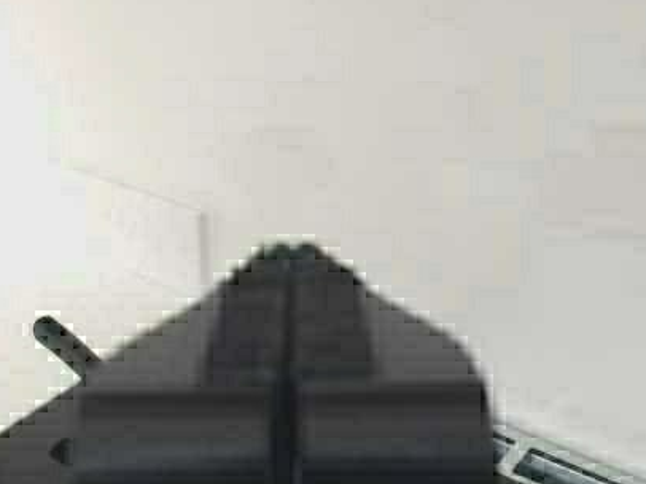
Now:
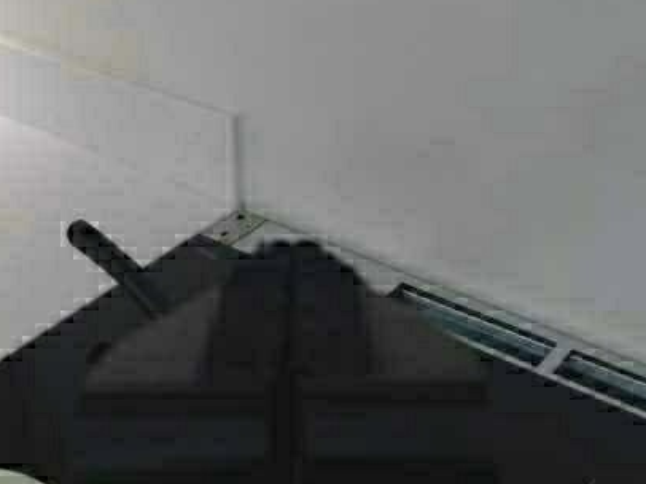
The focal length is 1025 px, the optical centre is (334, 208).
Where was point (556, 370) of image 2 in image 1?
[516, 469]
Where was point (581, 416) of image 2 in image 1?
out of view
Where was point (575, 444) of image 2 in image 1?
out of view
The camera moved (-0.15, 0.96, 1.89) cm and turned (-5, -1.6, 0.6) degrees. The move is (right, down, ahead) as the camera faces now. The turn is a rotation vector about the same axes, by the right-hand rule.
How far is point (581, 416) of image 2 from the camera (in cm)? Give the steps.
In image 1: out of view, so can't triangulate
Depth ≈ 78.8 cm
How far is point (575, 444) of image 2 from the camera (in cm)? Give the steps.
In image 1: out of view, so can't triangulate
Depth ≈ 76.1 cm
